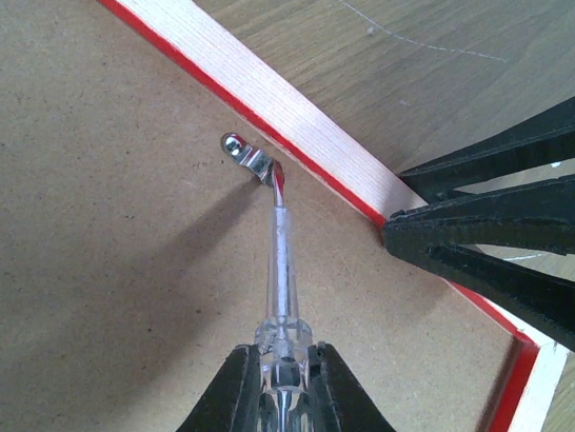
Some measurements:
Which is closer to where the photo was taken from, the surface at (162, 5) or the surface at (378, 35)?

the surface at (162, 5)

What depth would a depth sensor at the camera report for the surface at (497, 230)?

10.7 cm

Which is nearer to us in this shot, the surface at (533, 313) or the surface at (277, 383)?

the surface at (277, 383)

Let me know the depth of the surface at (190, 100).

12.6 cm

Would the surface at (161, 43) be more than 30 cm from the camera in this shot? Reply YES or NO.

NO

